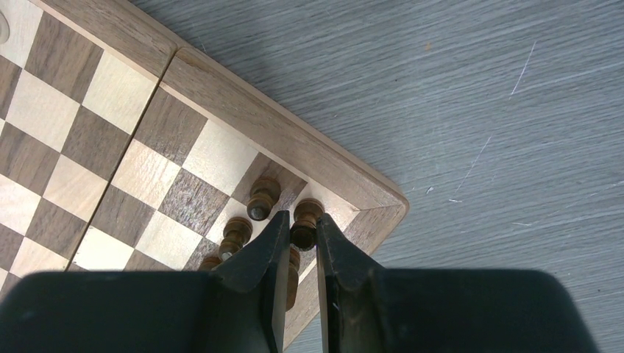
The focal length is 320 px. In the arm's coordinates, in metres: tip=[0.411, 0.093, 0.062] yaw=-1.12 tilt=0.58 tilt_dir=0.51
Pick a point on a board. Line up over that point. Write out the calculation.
Board: at (143, 137)
Spot straight below the gripper: (303, 203)
Offset right in the image ≈ -0.082 m
Offset up in the image ≈ 0.035 m
Image right, in the arm's axes = (cos(yaw), sin(yaw)) = (cos(-1.12), sin(-1.12)) = (0.436, -0.900)
Image up, in the arm's axes = (-sin(yaw), cos(yaw)) = (0.900, 0.436)
Move = offset right * image right + offset up * image up = -0.082 * (0.436, -0.900) + 0.035 * (0.900, 0.436) = (-0.004, 0.089) m
Target = tip + move = (0.411, 0.093) + (-0.004, 0.089) = (0.407, 0.182) m
Length of the move = sqrt((-0.004)^2 + 0.089^2) = 0.089 m
Lined up to begin with (within 0.02 m)? 0.089 >= 0.02, so no
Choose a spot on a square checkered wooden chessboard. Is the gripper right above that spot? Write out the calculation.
Square checkered wooden chessboard: at (74, 95)
Spot straight below the gripper: (303, 203)
Offset right in the image ≈ -0.113 m
Offset up in the image ≈ 0.056 m
Image right, in the arm's axes = (cos(yaw), sin(yaw)) = (cos(-1.12), sin(-1.12)) = (0.436, -0.900)
Image up, in the arm's axes = (-sin(yaw), cos(yaw)) = (0.900, 0.436)
Move = offset right * image right + offset up * image up = -0.113 * (0.436, -0.900) + 0.056 * (0.900, 0.436) = (0.001, 0.126) m
Target = tip + move = (0.411, 0.093) + (0.001, 0.126) = (0.412, 0.219) m
Length of the move = sqrt(0.001^2 + 0.126^2) = 0.126 m
Lined up (within 0.02 m)? 0.126 >= 0.02, so no
